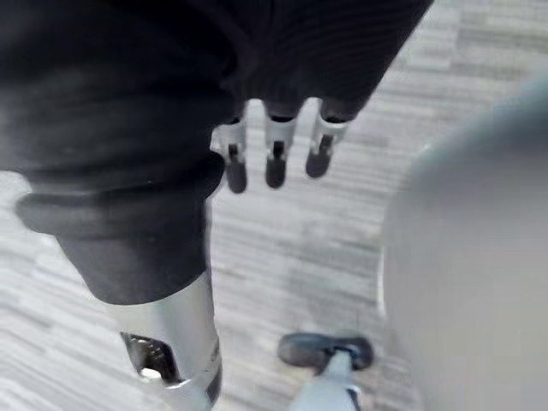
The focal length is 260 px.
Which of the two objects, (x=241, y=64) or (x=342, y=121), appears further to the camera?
(x=342, y=121)

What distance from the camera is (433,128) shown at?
54.3cm

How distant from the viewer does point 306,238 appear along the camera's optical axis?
1.917 ft

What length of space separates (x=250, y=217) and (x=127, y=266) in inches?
22.20

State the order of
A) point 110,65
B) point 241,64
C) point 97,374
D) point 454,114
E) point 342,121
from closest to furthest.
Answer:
1. point 110,65
2. point 241,64
3. point 342,121
4. point 454,114
5. point 97,374

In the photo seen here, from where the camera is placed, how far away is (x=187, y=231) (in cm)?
6.7

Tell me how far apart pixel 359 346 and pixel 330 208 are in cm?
29.0

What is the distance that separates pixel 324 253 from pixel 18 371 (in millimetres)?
999

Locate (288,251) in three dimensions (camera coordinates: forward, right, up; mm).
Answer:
(591, 50, -82)

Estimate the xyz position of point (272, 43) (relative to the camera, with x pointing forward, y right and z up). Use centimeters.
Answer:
(6.4, 0.1, 4.2)

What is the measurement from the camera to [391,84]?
22.61 inches

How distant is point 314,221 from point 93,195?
1.804 ft

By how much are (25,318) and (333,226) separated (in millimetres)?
965

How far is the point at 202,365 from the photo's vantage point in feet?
0.283

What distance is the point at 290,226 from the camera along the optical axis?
1.959 feet

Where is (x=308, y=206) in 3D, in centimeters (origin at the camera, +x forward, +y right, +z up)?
(59.1, 9.4, 1.9)

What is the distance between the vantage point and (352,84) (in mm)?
85

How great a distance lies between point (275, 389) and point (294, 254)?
0.963ft

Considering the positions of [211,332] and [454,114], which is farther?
[454,114]

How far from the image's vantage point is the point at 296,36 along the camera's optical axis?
0.064 metres

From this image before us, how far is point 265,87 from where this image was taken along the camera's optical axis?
7.9cm

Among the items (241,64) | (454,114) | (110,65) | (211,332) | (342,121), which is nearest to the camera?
(110,65)

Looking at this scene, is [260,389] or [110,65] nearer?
[110,65]
